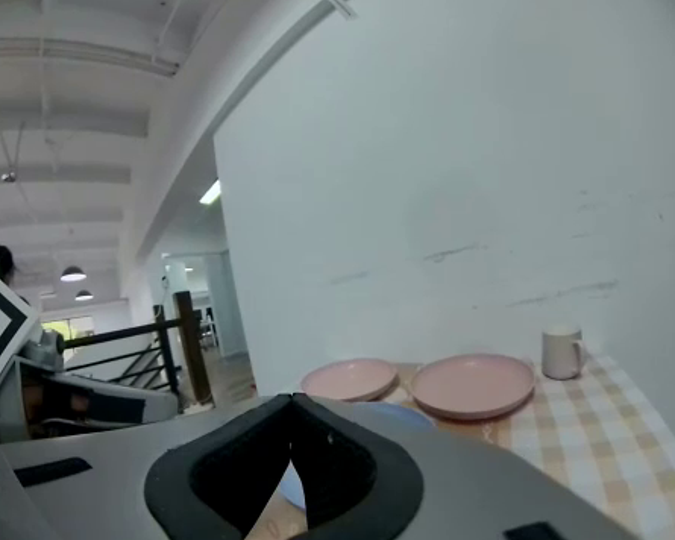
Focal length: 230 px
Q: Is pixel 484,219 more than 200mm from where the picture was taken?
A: yes
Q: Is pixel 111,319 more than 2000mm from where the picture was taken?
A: yes
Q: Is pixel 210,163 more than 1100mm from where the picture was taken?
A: yes
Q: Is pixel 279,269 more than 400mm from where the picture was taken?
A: yes
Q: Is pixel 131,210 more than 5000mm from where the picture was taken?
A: no
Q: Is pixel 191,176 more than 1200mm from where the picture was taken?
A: yes
